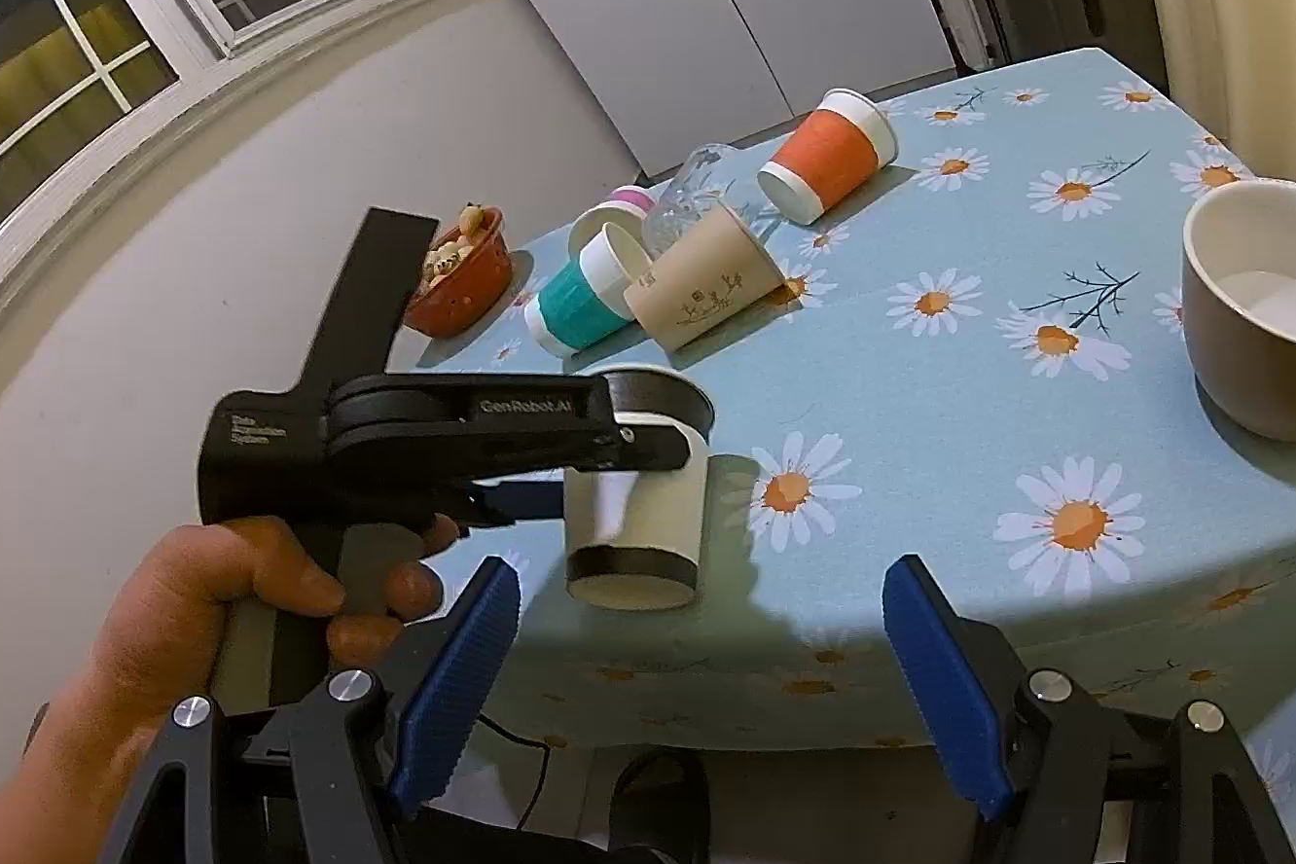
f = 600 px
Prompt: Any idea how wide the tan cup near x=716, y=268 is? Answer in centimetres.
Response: ~5.5cm.

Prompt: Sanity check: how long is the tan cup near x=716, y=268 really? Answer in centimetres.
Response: ~8.6cm.

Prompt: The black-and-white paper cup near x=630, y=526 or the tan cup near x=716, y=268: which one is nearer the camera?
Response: The black-and-white paper cup.

